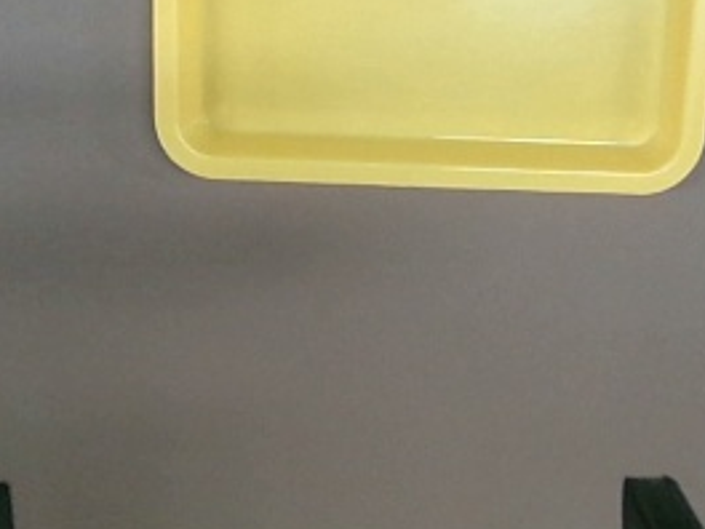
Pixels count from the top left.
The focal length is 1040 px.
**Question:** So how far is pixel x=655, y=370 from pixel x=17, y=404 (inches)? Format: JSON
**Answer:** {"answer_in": 16.8}

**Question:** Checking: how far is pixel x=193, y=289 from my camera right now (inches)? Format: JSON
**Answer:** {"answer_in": 27.1}

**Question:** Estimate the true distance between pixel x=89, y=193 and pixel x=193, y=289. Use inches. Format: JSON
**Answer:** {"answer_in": 3.6}

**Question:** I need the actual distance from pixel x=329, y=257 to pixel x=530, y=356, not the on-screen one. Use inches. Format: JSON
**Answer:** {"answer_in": 5.7}

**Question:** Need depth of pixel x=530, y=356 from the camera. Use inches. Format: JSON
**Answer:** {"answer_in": 27.0}

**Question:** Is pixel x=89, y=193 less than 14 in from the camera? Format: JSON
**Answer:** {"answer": false}

